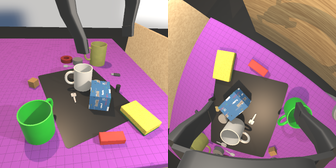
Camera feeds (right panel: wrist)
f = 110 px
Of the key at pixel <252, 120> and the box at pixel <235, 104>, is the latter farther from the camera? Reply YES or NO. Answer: NO
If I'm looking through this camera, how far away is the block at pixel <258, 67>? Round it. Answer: 36 centimetres
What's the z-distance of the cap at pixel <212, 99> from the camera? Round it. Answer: 40 centimetres
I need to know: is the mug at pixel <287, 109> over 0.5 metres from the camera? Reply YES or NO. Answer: NO
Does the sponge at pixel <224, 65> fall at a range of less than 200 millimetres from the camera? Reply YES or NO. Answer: NO
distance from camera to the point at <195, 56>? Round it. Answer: 41 centimetres
